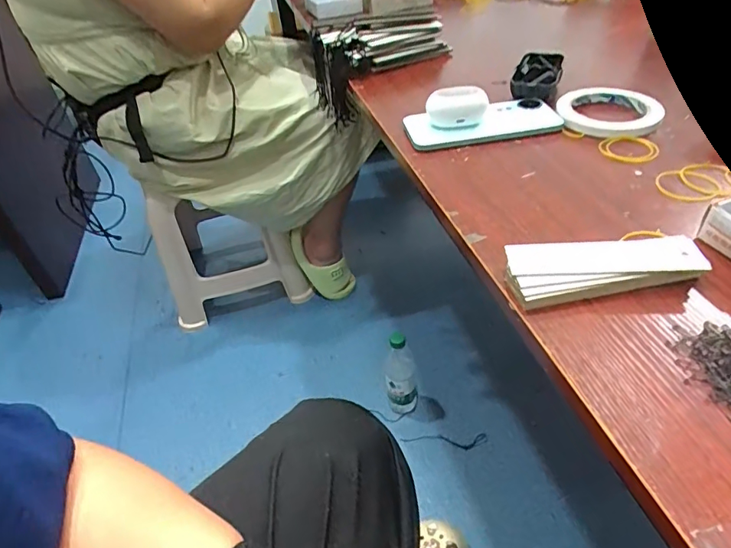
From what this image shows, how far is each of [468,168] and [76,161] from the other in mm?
964

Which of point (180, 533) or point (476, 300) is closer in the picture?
point (180, 533)

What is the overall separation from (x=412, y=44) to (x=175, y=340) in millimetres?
1056

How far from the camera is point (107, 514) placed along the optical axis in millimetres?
248

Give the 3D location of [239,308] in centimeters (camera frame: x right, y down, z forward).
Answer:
(-37.1, 10.3, 140.1)

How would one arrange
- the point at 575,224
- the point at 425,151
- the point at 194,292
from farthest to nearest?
the point at 194,292, the point at 425,151, the point at 575,224

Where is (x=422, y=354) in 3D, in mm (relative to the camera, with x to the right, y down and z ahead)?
(145, 207, 1216)

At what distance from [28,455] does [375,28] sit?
0.651 meters

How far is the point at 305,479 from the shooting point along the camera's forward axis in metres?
0.364

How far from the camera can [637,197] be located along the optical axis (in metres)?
0.407

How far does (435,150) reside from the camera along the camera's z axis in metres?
0.503

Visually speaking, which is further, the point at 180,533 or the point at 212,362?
the point at 212,362

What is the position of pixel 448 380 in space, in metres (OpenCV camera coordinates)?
(0.201, 0.259, 1.156)

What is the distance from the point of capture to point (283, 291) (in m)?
1.392

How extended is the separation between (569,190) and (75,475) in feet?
1.374

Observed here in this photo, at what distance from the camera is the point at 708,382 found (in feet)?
0.876

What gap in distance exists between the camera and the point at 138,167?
1.048 m

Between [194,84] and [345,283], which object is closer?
[194,84]

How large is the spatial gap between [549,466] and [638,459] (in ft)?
2.780

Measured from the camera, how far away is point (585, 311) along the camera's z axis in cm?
31.5

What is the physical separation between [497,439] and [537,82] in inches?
29.64

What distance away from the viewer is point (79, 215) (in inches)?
47.76

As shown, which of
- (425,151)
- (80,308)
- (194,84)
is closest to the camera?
(425,151)
